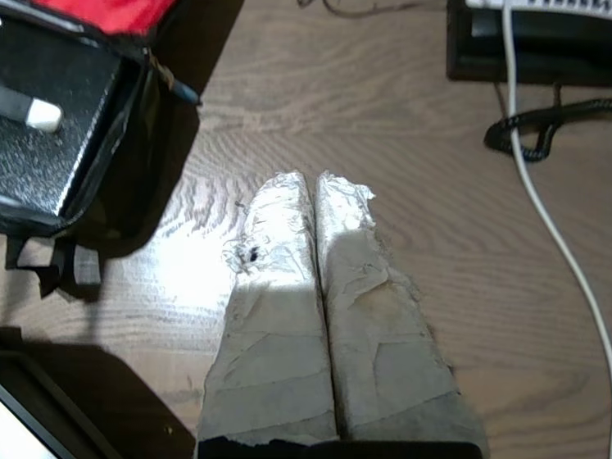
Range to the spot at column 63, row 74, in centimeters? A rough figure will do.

48

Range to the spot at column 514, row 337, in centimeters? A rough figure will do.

64

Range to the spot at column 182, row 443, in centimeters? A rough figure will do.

60

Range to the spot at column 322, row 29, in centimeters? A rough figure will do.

66

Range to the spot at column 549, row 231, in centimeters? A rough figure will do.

65

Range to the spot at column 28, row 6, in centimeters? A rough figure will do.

49

